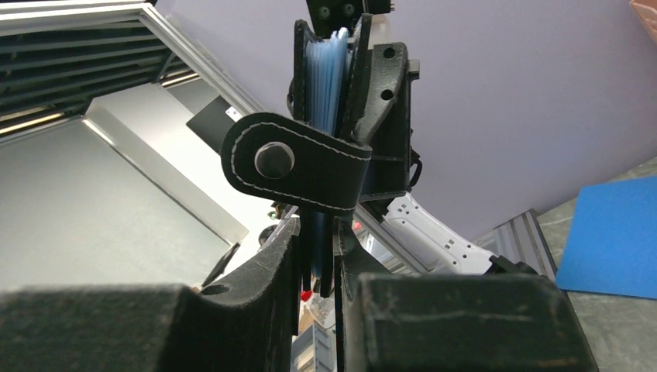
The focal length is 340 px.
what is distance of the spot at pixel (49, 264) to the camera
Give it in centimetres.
About 239.7 centimetres
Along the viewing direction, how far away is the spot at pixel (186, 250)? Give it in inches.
About 122.2 inches
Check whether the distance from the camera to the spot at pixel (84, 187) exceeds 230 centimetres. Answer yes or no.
Yes
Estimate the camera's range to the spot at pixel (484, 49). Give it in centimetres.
About 61.2 centimetres
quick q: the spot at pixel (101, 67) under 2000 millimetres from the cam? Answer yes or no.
No
